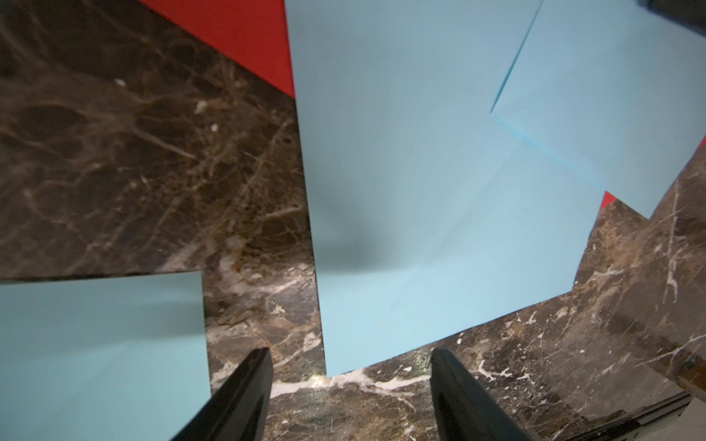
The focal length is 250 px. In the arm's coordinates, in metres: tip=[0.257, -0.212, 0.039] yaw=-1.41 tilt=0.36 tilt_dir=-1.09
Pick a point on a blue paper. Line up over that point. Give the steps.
Blue paper: pixel (104, 362)
Going straight down, the gripper lands at: (332, 314)
Error right in the picture ~ -0.088 m
Error up in the picture ~ 0.001 m
Picture right, in the arm's axes = (cos(yaw), sin(yaw)) = (cos(-1.41), sin(-1.41)) = (0.160, -0.987)
Picture up, in the arm's axes = (-sin(yaw), cos(yaw)) = (0.987, 0.160)
Move = error right * picture right + error up * picture up = -0.088 * (0.160, -0.987) + 0.001 * (0.987, 0.160) = (-0.013, 0.087) m
New position = tip + move = (0.257, -0.212) + (-0.013, 0.087) = (0.244, -0.125) m
Length of the move = sqrt((-0.013)**2 + 0.087**2) = 0.088 m
Lined up already (within 0.02 m)? 0.088 >= 0.02, so no
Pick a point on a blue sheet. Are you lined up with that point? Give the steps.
Blue sheet: pixel (452, 219)
Going straight down, the gripper lands at: (332, 314)
Error right in the picture ~ 0.064 m
Error up in the picture ~ 0.037 m
Picture right, in the arm's axes = (cos(yaw), sin(yaw)) = (cos(-1.41), sin(-1.41)) = (0.160, -0.987)
Picture up, in the arm's axes = (-sin(yaw), cos(yaw)) = (0.987, 0.160)
Move = error right * picture right + error up * picture up = 0.064 * (0.160, -0.987) + 0.037 * (0.987, 0.160) = (0.047, -0.057) m
New position = tip + move = (0.257, -0.212) + (0.047, -0.057) = (0.304, -0.269) m
Length of the move = sqrt(0.047**2 + (-0.057)**2) = 0.074 m
Lined up (within 0.02 m)? 0.074 >= 0.02, so no
